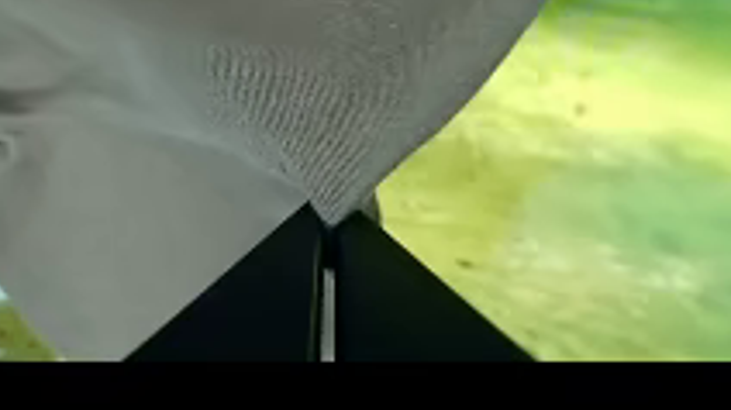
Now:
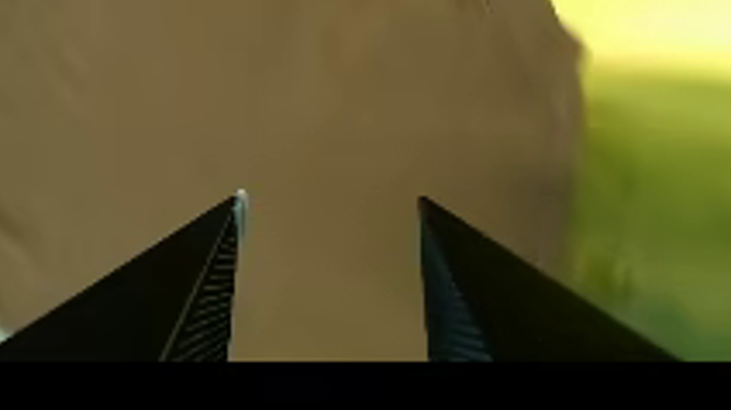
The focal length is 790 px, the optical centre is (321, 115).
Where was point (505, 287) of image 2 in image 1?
on the gripper
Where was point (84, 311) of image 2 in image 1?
on the gripper
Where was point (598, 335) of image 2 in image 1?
on the gripper
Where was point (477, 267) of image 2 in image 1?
on the gripper
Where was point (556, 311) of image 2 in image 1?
on the gripper
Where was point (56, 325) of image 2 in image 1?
on the gripper
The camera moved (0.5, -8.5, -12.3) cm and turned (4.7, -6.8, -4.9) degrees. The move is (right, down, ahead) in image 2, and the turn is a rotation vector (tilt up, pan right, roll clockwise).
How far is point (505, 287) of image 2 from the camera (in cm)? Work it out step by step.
In image 1: it moves with the camera, so can't triangulate
Depth ≈ 14.9 cm
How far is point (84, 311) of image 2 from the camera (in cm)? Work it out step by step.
In image 1: it moves with the camera, so can't triangulate
Depth ≈ 13.7 cm
